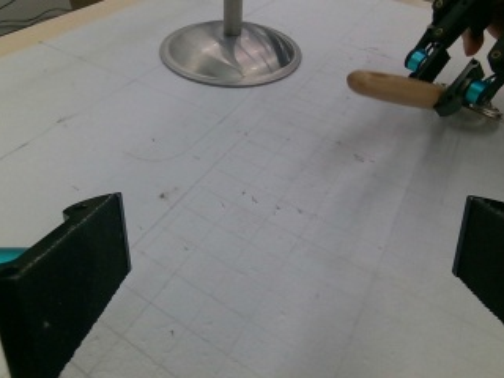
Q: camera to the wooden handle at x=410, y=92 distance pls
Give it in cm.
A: 23 cm
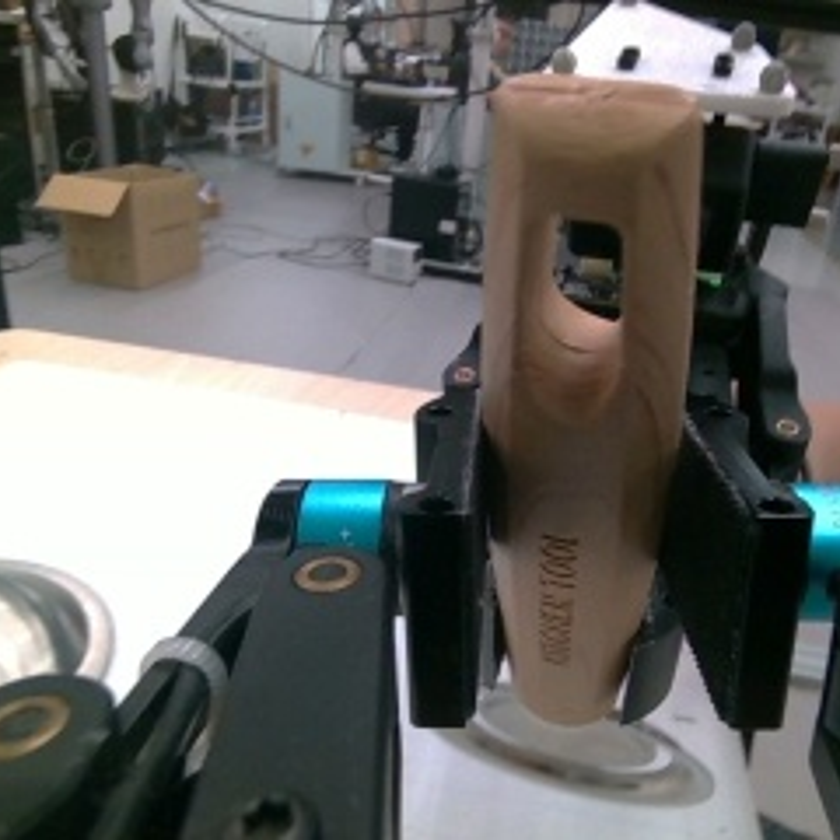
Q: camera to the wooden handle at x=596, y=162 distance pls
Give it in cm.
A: 8 cm
